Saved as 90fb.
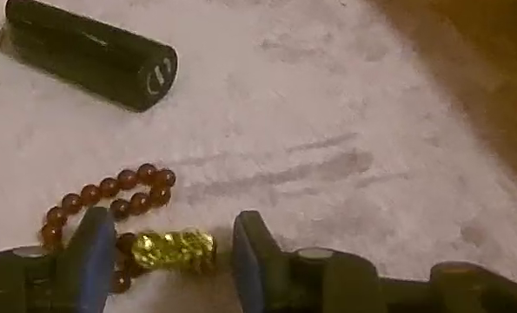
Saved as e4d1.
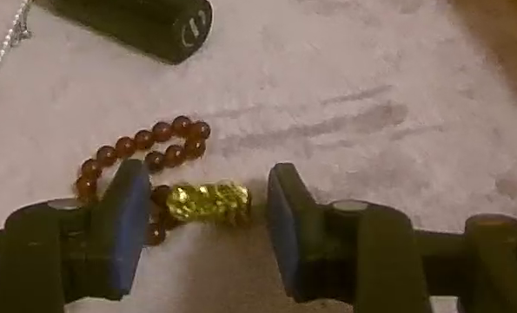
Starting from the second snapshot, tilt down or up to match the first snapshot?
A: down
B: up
B
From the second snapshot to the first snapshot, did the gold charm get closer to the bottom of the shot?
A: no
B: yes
B
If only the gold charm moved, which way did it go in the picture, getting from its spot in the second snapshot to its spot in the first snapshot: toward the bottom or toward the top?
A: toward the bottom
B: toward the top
A
